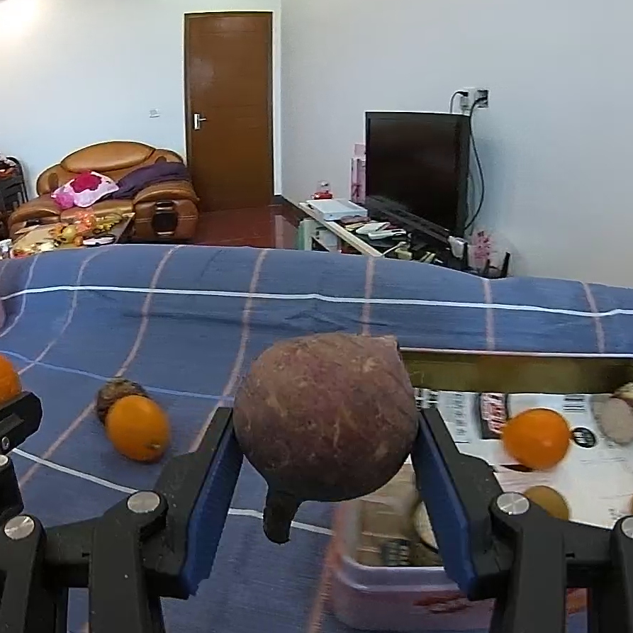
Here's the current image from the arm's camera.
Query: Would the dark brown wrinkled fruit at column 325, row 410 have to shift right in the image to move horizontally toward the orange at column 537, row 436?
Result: Yes
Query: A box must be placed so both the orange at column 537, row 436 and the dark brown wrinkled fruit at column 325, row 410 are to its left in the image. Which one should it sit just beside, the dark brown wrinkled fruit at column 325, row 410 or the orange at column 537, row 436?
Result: The orange
